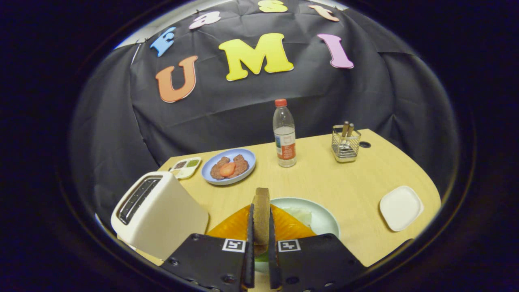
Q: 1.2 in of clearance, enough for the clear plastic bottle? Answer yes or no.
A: no
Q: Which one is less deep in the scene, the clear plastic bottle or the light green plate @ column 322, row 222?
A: the light green plate
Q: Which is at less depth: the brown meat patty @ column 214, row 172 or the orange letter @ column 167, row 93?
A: the brown meat patty
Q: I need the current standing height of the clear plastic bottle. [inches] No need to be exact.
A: 9 in
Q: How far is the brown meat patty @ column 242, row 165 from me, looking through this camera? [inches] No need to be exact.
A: 18 in
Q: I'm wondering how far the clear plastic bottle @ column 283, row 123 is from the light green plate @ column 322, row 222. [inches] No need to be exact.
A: 12 in
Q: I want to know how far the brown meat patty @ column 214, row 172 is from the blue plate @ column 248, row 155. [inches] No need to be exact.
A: 6 in
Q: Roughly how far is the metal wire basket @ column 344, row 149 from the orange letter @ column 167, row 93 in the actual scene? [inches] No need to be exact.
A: 39 in
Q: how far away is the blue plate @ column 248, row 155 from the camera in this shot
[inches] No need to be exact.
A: 20 in
